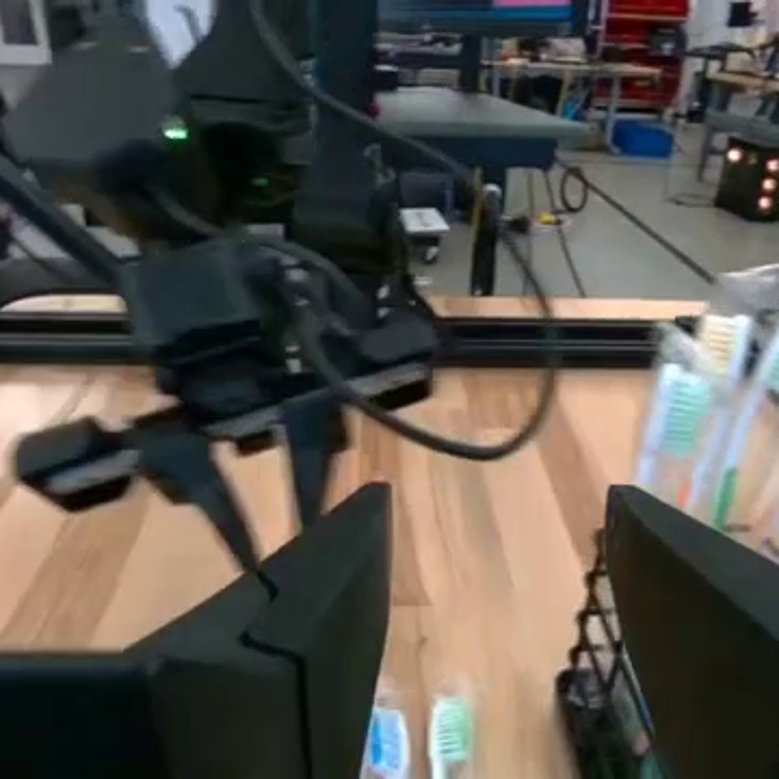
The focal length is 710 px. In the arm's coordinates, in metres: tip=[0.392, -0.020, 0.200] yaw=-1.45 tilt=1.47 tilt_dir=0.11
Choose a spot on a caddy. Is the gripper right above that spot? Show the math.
Caddy: pixel (609, 689)
Going straight down, the gripper lands: below the picture
Gap right in the picture: about 0.073 m
Gap up in the picture: about 0.122 m
Picture right, in the arm's axes = (cos(yaw), sin(yaw)) = (cos(-1.45), sin(-1.45)) = (0.121, -0.993)
Picture up, in the arm's axes = (-sin(yaw), cos(yaw)) = (0.993, 0.121)
Move = gap right * picture right + gap up * picture up = 0.073 * (0.121, -0.993) + 0.122 * (0.993, 0.121) = (0.130, -0.058) m
Target = tip + move = (0.392, -0.020) + (0.130, -0.058) = (0.522, -0.078) m
Length of the move = sqrt(0.130^2 + (-0.058)^2) = 0.142 m
Lined up (within 0.02 m)? 0.142 >= 0.02, so no
